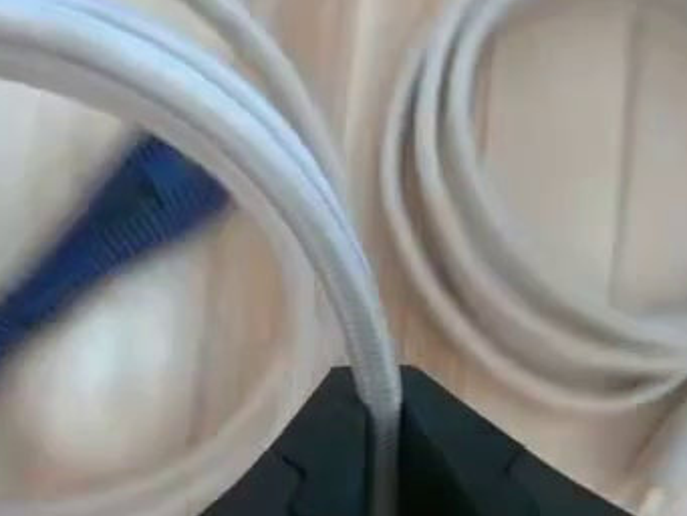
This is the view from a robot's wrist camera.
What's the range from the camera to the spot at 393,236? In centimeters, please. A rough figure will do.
19 centimetres
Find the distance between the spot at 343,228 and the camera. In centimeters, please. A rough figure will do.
9 centimetres
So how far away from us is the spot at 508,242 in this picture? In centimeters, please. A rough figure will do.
19 centimetres
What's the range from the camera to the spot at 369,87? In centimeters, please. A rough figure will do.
20 centimetres
